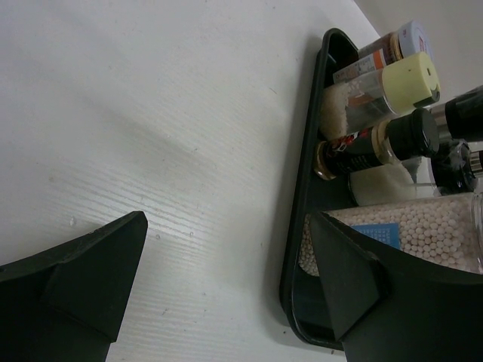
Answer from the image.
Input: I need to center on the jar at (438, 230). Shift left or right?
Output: Right.
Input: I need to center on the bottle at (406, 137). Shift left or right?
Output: Right.
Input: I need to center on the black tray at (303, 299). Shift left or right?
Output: Right.
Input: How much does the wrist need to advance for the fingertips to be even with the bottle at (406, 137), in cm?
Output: 9 cm.
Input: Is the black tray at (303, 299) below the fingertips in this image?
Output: Yes.
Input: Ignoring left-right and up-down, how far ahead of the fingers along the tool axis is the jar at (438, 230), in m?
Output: 0.01 m.
